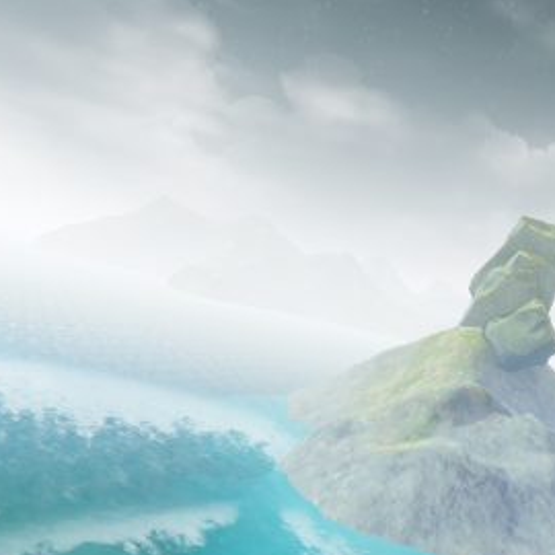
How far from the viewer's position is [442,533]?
3987 cm

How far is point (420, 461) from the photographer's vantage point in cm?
4325

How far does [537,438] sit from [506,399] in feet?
45.7

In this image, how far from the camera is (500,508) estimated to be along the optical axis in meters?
41.4

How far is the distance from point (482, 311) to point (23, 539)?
44.6 m

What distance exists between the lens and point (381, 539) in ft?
132

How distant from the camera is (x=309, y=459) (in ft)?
161

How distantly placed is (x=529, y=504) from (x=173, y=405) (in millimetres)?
46486

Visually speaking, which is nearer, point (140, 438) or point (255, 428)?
point (255, 428)

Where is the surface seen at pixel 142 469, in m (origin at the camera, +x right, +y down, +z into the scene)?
(-10.79, 16.29, 66.20)

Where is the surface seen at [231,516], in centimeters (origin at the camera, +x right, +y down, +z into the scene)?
(-219, 1512, 4806)

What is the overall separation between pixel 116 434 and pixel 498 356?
129 feet

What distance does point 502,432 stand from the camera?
158ft

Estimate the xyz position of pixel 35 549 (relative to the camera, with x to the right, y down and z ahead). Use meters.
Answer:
(-13.60, 15.73, 47.12)

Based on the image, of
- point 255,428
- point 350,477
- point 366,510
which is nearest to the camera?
point 366,510

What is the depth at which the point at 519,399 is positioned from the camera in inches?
2450

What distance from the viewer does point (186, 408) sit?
263 ft

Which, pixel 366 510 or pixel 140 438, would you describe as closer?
pixel 366 510

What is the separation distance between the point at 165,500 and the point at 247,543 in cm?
1415

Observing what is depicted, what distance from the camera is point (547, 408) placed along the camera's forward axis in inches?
2464

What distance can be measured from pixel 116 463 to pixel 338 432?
28.4 meters

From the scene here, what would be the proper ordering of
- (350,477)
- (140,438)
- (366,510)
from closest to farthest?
(366,510), (350,477), (140,438)
